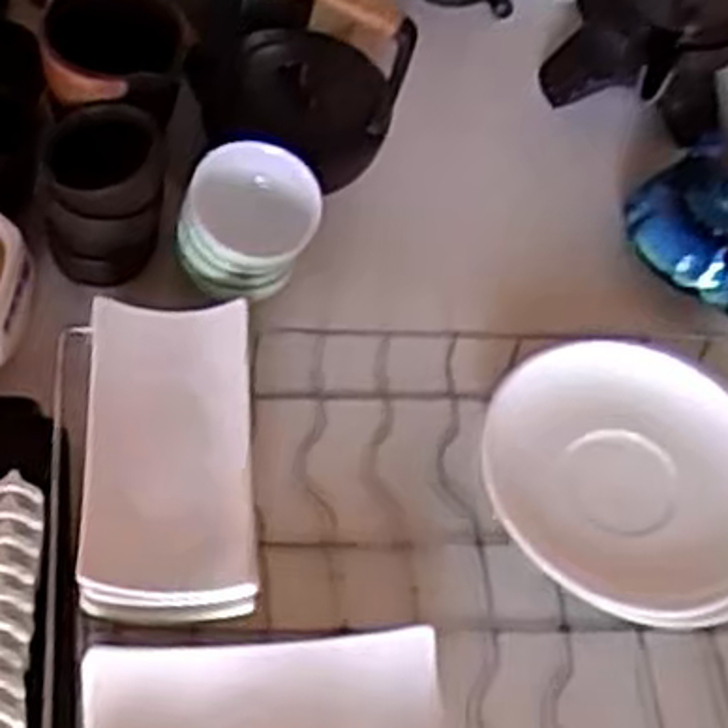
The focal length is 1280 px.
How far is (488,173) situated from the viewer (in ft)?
2.682

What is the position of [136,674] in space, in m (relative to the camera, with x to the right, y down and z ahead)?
(-0.096, 0.130, 0.547)

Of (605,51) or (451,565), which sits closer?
(451,565)

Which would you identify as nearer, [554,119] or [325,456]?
[325,456]

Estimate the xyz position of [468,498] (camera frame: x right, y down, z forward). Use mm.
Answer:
(52, 67, 674)

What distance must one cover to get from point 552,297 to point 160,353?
24.8 centimetres

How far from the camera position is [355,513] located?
0.650 m

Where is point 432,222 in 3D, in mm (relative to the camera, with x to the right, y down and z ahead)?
(42, -88, 794)

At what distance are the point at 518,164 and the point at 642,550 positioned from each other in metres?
0.279

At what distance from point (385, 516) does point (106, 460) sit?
0.146m

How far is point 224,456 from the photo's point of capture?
59.9 centimetres

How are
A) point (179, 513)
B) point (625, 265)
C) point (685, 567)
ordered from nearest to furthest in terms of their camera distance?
point (179, 513)
point (685, 567)
point (625, 265)

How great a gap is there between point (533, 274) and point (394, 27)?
183 millimetres

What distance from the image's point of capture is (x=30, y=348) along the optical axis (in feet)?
2.159

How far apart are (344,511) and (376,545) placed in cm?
2.3

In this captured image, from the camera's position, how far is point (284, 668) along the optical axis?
55.9 centimetres

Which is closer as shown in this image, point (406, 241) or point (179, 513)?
point (179, 513)

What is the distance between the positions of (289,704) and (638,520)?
204 millimetres

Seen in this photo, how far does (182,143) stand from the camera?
2.417ft

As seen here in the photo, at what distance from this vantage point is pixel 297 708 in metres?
0.548

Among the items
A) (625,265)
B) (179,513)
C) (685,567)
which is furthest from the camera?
(625,265)

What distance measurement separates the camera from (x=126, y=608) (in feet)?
1.828

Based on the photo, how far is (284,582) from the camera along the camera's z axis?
631 mm
